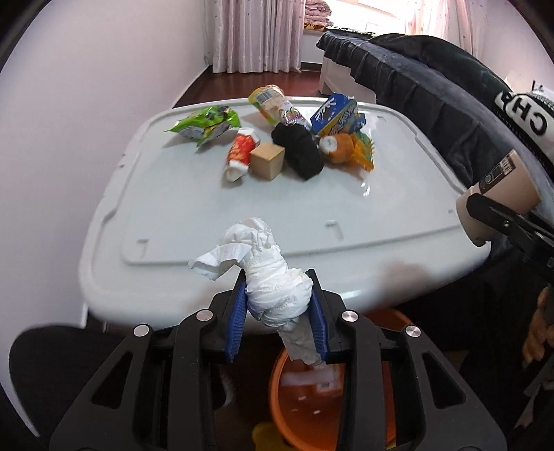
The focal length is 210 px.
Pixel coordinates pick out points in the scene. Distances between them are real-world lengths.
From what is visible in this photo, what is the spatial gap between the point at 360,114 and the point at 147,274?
0.380 metres

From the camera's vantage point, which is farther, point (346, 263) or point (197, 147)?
point (197, 147)

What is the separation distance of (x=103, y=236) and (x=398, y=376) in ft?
1.069

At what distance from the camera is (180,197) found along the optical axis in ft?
0.846

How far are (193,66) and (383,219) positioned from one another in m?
1.710

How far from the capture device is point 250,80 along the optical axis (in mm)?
1506

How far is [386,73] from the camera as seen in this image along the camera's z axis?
0.487 metres

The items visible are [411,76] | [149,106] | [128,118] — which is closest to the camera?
[411,76]

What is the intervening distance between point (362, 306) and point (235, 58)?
6.889 feet

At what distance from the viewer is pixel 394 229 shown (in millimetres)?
243

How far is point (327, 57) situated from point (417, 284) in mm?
1289

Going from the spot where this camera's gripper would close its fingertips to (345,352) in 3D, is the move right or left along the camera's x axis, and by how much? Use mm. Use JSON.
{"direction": "right", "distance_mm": 24}

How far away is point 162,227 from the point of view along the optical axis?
0.230 meters

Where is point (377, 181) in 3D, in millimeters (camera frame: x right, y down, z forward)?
(150, -67, 293)

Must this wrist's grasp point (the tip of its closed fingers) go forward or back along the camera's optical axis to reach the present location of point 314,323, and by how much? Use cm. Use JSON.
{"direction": "back", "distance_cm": 4.3}

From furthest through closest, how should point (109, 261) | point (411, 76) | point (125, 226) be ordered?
point (411, 76) → point (125, 226) → point (109, 261)

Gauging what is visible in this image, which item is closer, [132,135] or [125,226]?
[125,226]

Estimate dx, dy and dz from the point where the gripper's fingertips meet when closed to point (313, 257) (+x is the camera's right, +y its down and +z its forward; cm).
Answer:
(3.7, -0.2, 8.8)

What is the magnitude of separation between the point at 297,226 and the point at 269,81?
5.751ft

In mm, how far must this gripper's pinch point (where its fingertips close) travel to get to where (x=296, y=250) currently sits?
94

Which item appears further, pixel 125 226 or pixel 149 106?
pixel 149 106

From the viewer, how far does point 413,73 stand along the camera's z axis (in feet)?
1.290

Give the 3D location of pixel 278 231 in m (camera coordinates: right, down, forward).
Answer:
(0.000, 0.006, 0.236)

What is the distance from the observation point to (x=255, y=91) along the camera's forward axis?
0.328 meters

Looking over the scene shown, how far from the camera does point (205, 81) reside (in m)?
1.466

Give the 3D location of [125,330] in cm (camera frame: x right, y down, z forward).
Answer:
(-16.5, 11.2, 16.4)

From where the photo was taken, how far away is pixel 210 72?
5.057ft
